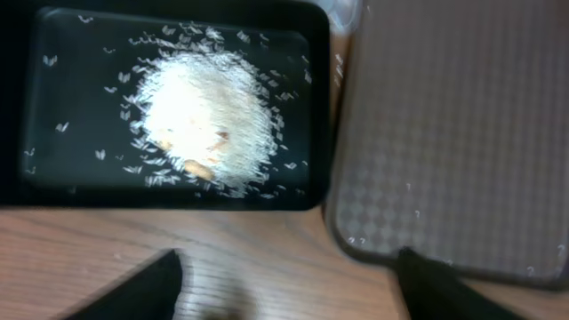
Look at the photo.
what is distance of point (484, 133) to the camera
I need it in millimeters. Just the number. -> 314
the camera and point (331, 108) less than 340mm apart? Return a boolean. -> true
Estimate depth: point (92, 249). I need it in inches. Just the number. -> 9.7
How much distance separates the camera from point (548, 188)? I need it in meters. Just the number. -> 0.318
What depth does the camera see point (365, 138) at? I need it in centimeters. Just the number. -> 29.2
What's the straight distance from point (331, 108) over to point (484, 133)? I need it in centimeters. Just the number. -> 19.0
